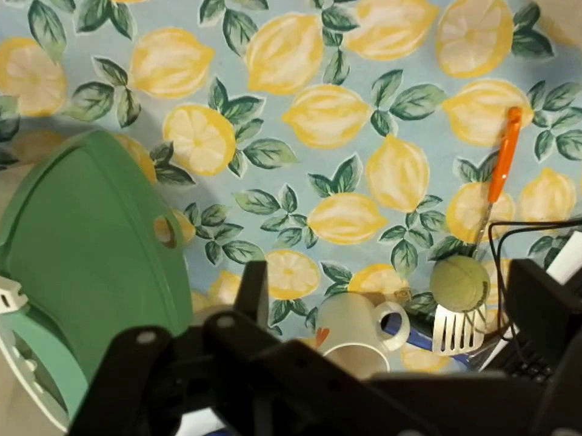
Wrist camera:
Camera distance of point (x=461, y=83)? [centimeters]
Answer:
44.4 cm
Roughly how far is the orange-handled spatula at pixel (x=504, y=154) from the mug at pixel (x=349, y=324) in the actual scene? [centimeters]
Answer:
24.9 cm
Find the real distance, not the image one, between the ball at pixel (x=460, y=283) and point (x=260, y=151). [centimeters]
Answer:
26.1 cm
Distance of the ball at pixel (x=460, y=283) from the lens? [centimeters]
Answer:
47.9 cm
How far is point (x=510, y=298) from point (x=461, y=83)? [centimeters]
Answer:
34.5 cm
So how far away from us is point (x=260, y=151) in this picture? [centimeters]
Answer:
48.4 cm
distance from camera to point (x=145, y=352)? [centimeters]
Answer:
10.3 cm
